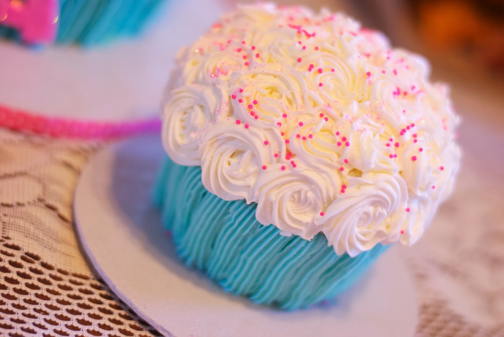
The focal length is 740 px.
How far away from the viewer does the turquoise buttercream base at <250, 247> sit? That's 13.5 inches.
